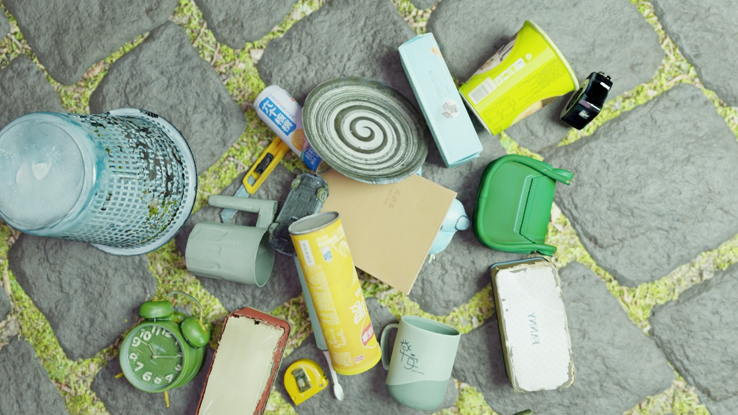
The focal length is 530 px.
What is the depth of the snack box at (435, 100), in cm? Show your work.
Edges: (412, 38), (467, 163)
Physical span across the line of sight ≈ 18.4 cm
Span in pixels = √((467 - 412)² + (163 - 38)²) = 137 px
Distance from the camera = focal length × physical span / span in pixels = 530 × 18.4 / 137 = 71.2 cm
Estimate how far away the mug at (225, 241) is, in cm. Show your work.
Edges: (184, 252), (275, 252)
Physical span across the line of sight ≈ 12.9 cm
Span in pixels = 275 - 184 = 91 px
Distance from the camera = focal length × physical span / span in pixels = 530 × 12.9 / 91 = 75.1 cm
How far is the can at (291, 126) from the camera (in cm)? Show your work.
Edges: (258, 94), (329, 168)
Physical span across the line of sight ≈ 14.2 cm
Span in pixels = √((329 - 258)² + (168 - 94)²) = 103 px
Distance from the camera = focal length × physical span / span in pixels = 530 × 14.2 / 103 = 73.1 cm
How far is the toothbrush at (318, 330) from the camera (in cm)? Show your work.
Edges: (294, 259), (342, 400)
Physical span across the line of sight ≈ 21.4 cm
Span in pixels = √((342 - 294)² + (400 - 259)²) = 149 px
Distance from the camera = focal length × physical span / span in pixels = 530 × 21.4 / 149 = 76.1 cm
